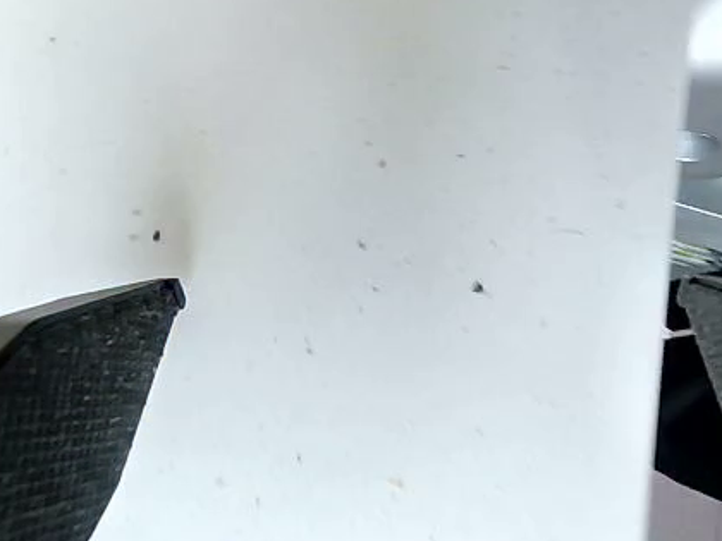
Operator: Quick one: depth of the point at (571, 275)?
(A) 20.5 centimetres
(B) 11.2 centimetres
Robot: B
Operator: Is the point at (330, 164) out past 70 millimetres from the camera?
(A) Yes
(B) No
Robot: A
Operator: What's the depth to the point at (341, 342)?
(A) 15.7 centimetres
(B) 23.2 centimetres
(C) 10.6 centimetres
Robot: C
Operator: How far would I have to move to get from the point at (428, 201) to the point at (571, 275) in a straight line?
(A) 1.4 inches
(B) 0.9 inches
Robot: A
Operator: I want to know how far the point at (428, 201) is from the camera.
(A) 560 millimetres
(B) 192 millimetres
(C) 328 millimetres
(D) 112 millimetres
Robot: D
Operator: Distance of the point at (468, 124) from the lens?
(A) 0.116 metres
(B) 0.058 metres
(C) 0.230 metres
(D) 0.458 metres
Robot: A
